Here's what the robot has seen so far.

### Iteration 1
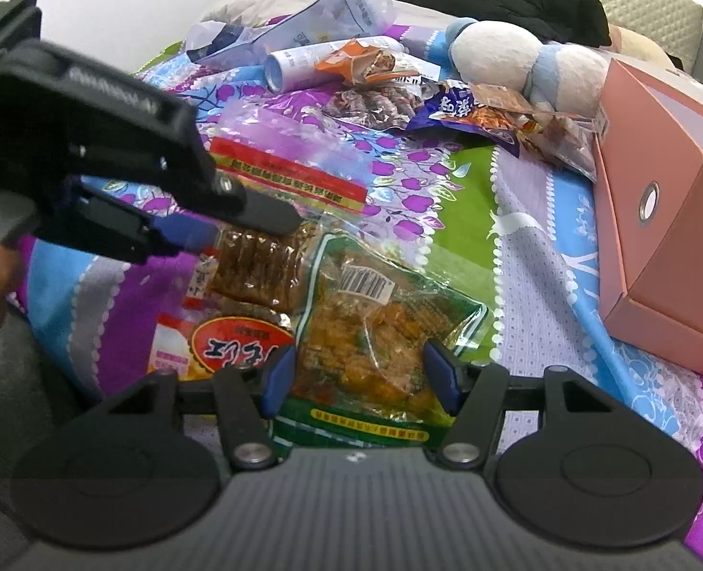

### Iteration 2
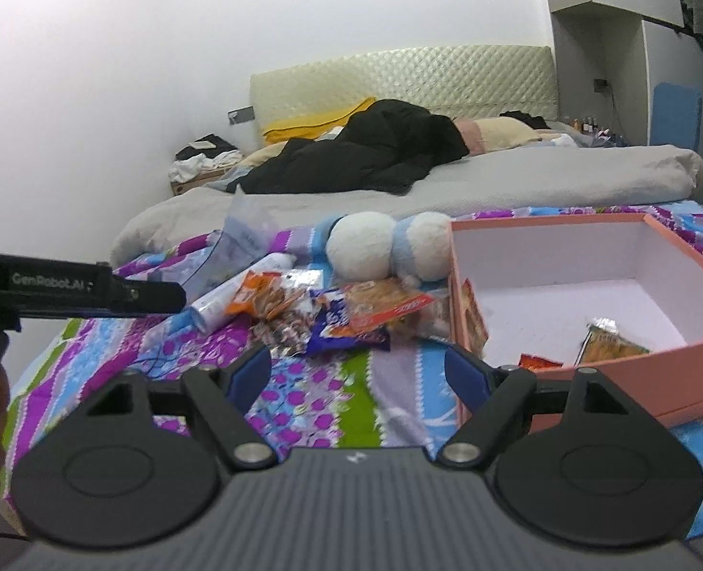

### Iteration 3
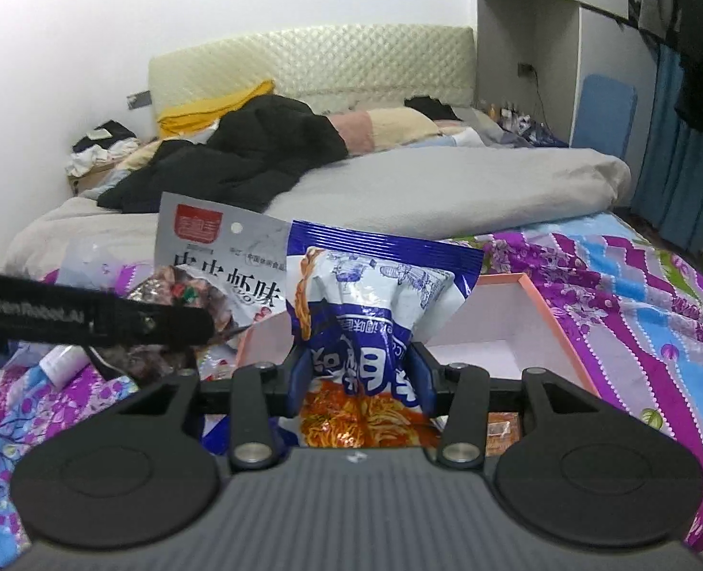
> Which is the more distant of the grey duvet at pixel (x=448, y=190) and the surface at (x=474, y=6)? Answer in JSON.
{"value": "surface at (x=474, y=6)"}
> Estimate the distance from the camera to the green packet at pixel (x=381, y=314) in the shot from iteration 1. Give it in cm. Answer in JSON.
{"value_cm": 14.5}
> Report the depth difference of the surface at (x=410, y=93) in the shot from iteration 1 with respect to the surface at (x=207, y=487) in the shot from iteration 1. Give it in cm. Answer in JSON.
{"value_cm": 32.5}
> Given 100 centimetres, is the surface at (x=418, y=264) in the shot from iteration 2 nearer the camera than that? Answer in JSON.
{"value": true}
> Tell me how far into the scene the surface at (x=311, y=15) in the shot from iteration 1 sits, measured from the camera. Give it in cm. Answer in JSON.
{"value_cm": 36.1}
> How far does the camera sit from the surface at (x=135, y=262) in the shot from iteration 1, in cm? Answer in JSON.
{"value_cm": 16.4}
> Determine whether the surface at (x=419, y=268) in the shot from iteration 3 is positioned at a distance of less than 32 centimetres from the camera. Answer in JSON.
{"value": true}
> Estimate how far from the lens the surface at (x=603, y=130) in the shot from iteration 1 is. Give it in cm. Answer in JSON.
{"value_cm": 26.9}
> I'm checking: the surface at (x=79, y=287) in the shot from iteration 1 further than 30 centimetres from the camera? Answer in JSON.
{"value": false}
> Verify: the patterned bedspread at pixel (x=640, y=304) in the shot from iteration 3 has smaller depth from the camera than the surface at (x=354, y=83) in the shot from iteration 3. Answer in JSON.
{"value": true}
